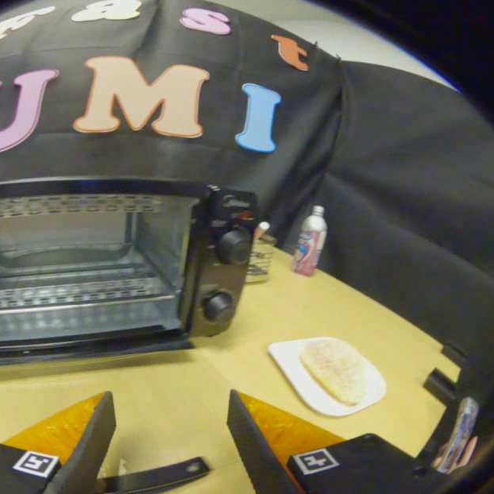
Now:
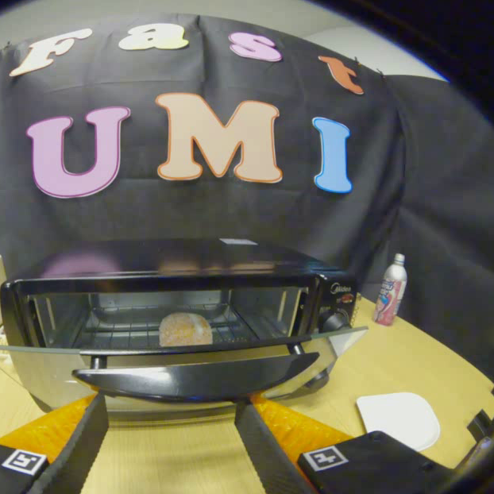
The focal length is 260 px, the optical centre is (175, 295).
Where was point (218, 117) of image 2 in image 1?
[145, 77]
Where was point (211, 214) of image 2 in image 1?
[123, 167]
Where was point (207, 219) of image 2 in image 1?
[119, 172]
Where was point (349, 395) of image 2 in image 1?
[267, 338]
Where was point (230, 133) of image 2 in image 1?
[154, 91]
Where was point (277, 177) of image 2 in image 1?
[197, 133]
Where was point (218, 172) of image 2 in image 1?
[136, 126]
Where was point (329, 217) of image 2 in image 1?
[249, 173]
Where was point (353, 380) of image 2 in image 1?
[272, 325]
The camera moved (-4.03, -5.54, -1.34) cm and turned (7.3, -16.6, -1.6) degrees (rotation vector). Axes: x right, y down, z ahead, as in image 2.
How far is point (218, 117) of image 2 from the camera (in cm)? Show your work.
Match in image 1: (145, 77)
Lens distortion: too large to triangulate
Estimated depth ≈ 53.9 cm
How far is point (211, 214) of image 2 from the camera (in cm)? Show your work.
Match in image 1: (123, 167)
Lens distortion: too large to triangulate
Estimated depth ≈ 65.8 cm
